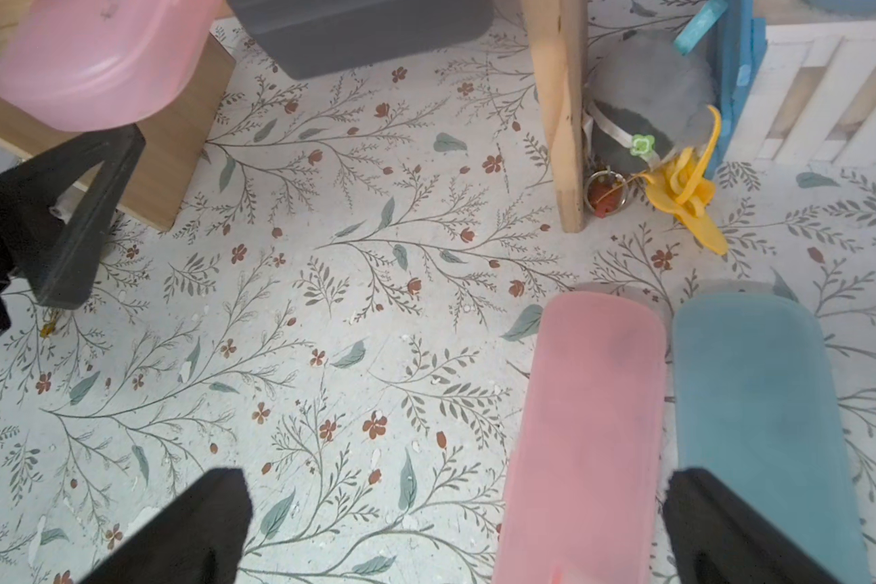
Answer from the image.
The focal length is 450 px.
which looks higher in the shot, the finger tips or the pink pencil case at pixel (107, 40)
The pink pencil case at pixel (107, 40).
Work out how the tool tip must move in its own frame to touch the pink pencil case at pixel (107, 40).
Left 0.111 m, up 0.076 m and forward 0.090 m.
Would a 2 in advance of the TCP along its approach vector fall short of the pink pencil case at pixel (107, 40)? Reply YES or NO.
YES.
